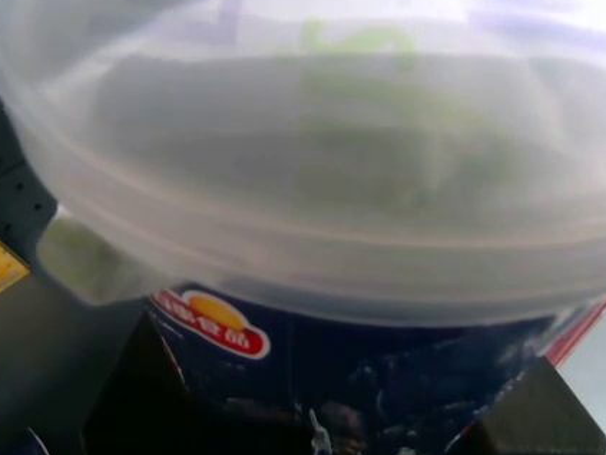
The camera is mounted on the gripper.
Camera distance of the point at (12, 320)? Measure in cm. Roughly 29.0 cm from the viewpoint.
At what distance from the camera does the point at (36, 197) appear? Measure in cm. 31.9 cm, roughly.
What's the z-distance of the point at (27, 332) from the camera? Measure in cm. 28.5 cm, roughly.
